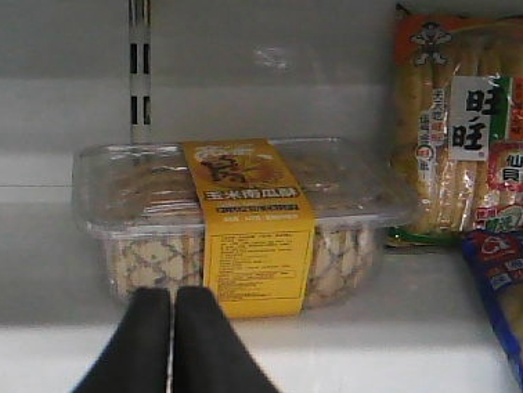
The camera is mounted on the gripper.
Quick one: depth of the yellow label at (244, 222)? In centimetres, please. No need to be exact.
Somewhere near 44 centimetres.
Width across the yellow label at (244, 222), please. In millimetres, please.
Looks like 72 millimetres.
